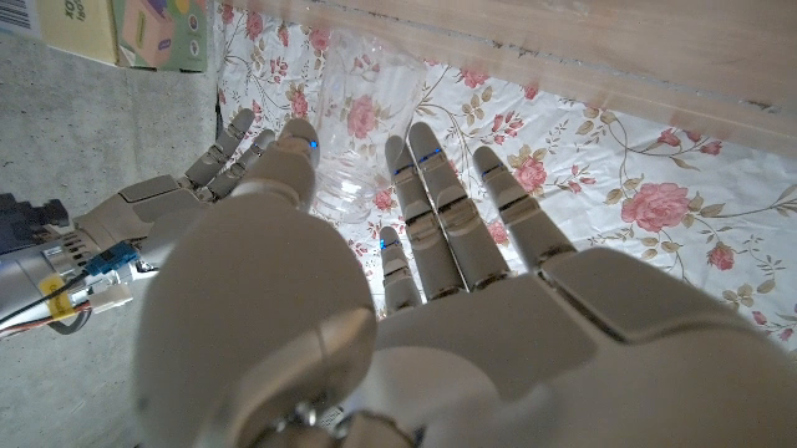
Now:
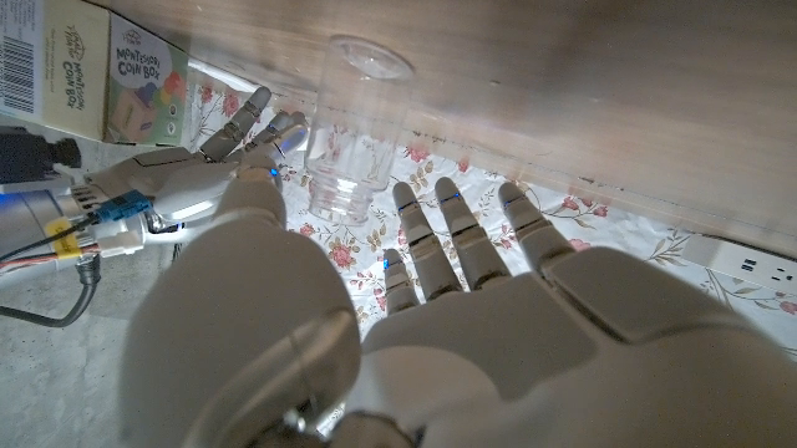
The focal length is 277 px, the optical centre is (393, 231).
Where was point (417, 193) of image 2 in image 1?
[469, 127]
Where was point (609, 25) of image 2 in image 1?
out of view
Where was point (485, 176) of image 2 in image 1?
[558, 103]
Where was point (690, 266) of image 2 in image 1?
out of view
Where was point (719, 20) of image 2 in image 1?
out of view
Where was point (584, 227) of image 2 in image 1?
[684, 167]
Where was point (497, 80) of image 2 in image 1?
out of view
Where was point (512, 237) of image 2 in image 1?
[583, 179]
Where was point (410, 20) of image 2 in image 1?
out of view
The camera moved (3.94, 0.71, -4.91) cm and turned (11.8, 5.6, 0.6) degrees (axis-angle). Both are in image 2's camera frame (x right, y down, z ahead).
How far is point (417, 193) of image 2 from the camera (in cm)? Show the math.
Match in image 1: (469, 127)
Lens distortion: small, but non-square pixels can throw off triangulation
Depth ≈ 64.5 cm
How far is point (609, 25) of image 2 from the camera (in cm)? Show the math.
Match in image 1: out of view, so can't triangulate
Depth ≈ 6.6 cm
